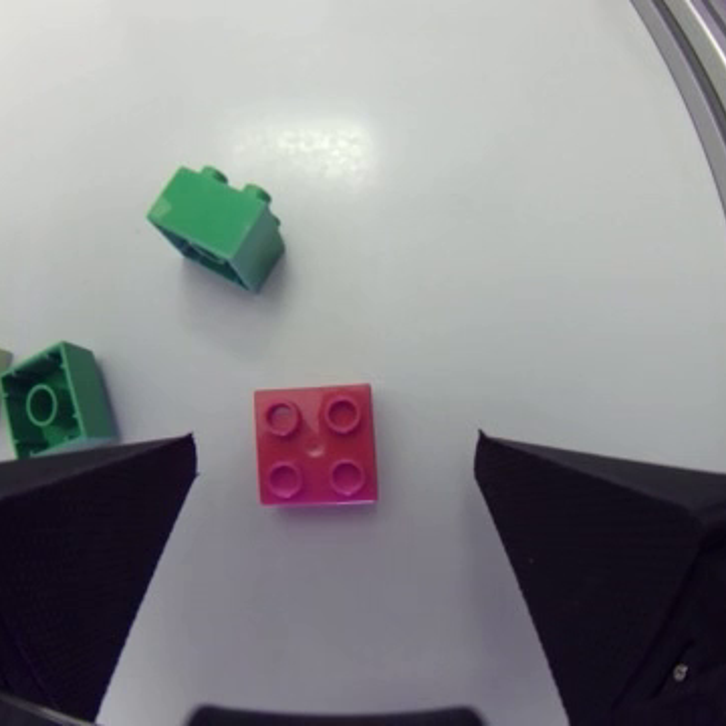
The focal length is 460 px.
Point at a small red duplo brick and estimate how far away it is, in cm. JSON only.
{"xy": [315, 422], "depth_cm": 11.9}
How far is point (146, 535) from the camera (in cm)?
7.9
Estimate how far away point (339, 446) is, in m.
0.117
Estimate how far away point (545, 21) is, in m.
0.170
